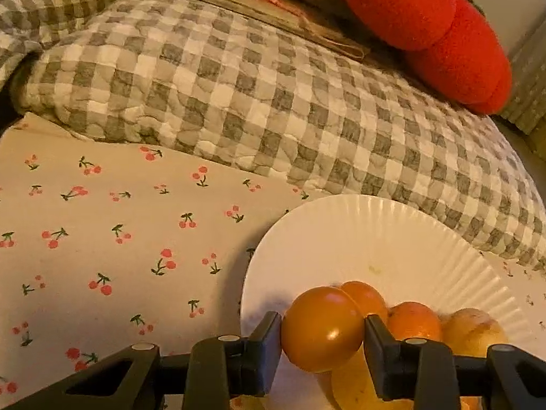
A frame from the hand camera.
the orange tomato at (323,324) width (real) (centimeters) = 3.3
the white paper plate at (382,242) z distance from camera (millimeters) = 271
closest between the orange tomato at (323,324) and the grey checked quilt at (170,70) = orange tomato
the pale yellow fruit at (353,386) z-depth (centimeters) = 17.2
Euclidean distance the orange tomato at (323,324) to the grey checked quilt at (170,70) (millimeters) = 213
